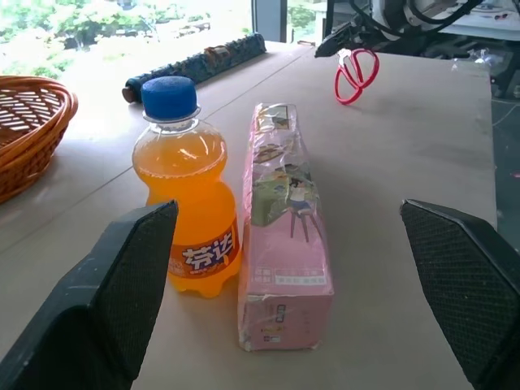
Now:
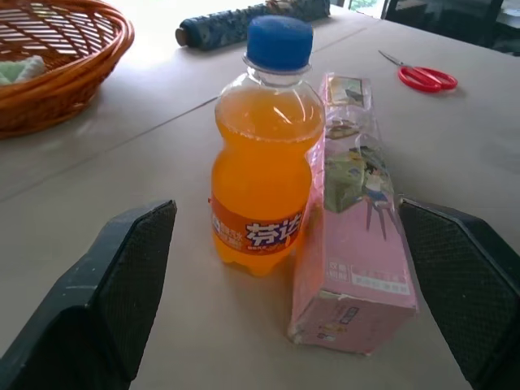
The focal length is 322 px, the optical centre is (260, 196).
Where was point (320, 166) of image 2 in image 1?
[249, 189]
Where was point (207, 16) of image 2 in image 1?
[149, 73]
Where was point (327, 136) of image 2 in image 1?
[255, 161]
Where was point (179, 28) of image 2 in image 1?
[125, 87]
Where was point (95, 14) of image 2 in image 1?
[41, 90]
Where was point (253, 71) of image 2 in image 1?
[154, 124]
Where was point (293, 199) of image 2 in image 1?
[218, 221]
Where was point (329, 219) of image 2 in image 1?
[255, 233]
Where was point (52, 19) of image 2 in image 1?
[2, 101]
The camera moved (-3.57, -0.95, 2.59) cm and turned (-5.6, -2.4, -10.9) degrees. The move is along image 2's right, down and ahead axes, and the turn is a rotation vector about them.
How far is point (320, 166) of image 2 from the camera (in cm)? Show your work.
Match in image 1: (249, 189)
Lens distortion: small
Corrected for the turn = (249, 189) rotated by (5.6, 2.4, 10.9) degrees = (267, 157)
Parallax in x = 267 − 320 = -53 px
Pixels from centre = 267 − 260 = 7 px
Depth = (focal length × move right − pixels from centre × move ahead) ÷ parallax = (322 × (-3.57) − 7 × 2.59) ÷ (-53) = (-1149.54 − 18.13) ÷ (-53) = -1167.67 ÷ (-53) = 22.0 cm
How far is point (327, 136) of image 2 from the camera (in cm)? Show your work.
Match in image 1: (255, 161)
Lens distortion: small
Corrected for the turn = (255, 161) rotated by (5.6, 2.4, 10.9) degrees = (278, 130)
Parallax in x = 278 − 327 = -49 px
Pixels from centre = 278 − 260 = 18 px
Depth = (focal length × move right − pixels from centre × move ahead) ÷ parallax = (322 × (-3.57) − 18 × 2.59) ÷ (-49) = (-1149.54 − 46.62) ÷ (-49) = -1196.16 ÷ (-49) = 24.4 cm
